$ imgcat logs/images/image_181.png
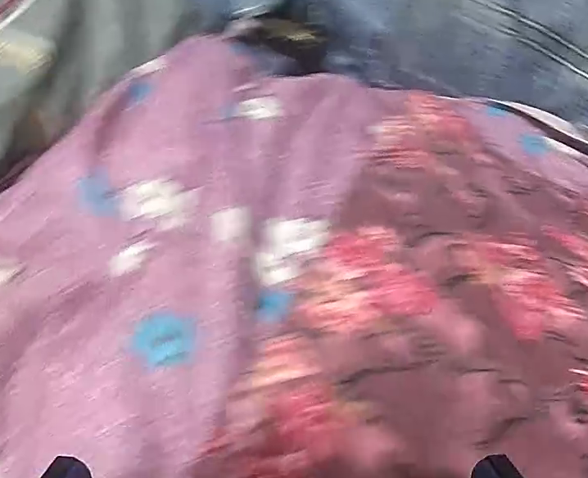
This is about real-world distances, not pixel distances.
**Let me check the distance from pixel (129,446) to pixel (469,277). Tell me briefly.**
approx 14.5 cm

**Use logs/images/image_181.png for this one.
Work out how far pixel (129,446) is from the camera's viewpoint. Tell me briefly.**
I'd estimate 14.1 cm.

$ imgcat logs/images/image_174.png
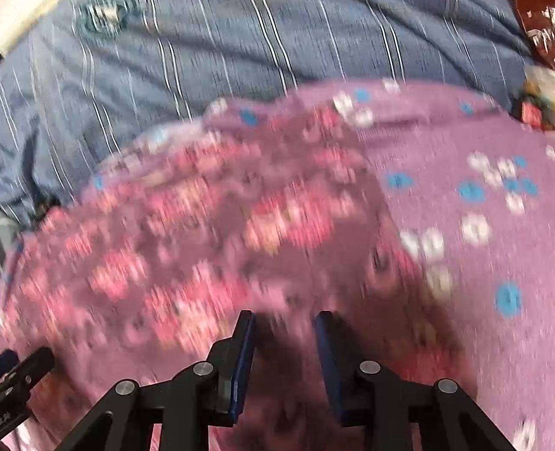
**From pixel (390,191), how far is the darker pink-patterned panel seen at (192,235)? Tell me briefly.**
~15.7 cm

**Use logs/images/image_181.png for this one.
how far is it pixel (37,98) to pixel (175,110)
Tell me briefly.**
7.9 cm or so.

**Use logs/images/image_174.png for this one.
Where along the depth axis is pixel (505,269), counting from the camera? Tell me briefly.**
Around 12.5 cm.

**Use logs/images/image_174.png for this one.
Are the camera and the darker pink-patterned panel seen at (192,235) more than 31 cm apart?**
No

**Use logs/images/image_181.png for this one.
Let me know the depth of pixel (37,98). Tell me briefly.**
Maybe 24.6 cm.

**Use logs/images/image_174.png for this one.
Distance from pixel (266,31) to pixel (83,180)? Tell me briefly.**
Estimated: 39.4 cm.

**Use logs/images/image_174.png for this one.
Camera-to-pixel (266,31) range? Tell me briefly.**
It's 28.7 cm away.

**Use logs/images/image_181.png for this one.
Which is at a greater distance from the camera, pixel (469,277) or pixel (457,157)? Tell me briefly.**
Pixel (457,157) is farther.

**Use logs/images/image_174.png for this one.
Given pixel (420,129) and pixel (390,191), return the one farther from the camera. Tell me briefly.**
Probably pixel (420,129).

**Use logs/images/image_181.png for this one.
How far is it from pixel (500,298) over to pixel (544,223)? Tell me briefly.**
They're about 8.7 cm apart.

